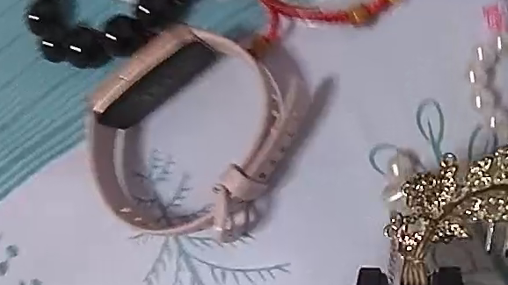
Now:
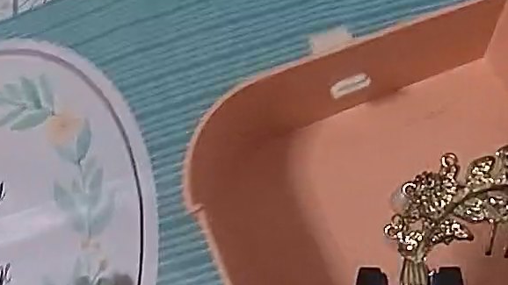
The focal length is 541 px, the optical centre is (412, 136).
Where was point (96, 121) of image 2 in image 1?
out of view
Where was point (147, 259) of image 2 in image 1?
out of view
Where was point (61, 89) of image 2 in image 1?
out of view
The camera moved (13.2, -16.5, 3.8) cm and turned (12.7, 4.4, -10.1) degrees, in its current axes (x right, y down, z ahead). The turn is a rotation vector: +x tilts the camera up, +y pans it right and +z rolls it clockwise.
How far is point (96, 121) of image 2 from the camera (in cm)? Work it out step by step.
Same point in image 1: out of view, so can't triangulate
Estimated depth ≈ 20.9 cm
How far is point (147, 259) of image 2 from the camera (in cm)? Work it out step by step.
Same point in image 1: out of view, so can't triangulate
Estimated depth ≈ 18.9 cm
